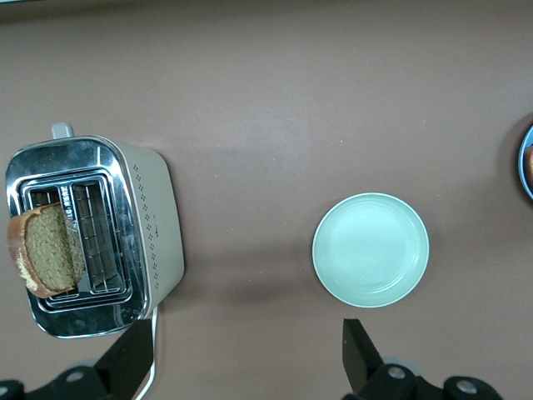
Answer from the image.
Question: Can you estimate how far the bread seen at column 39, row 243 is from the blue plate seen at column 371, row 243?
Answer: Around 48.2cm, point to point.

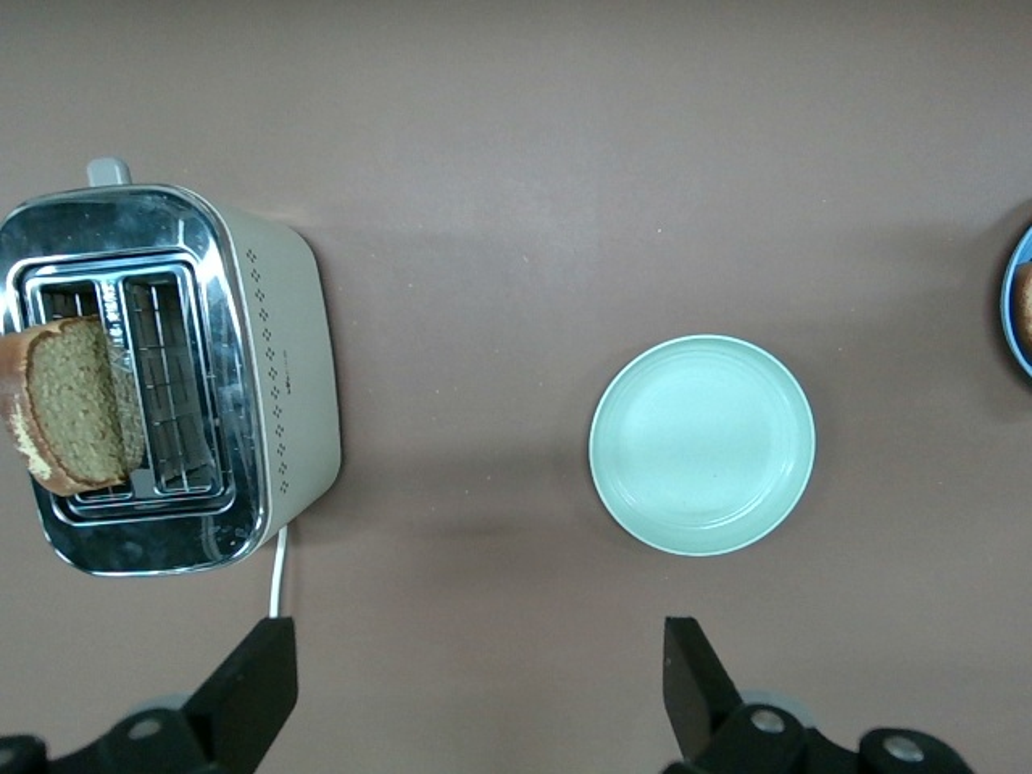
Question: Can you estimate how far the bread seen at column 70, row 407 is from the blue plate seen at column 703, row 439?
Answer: Around 47.7cm, point to point.

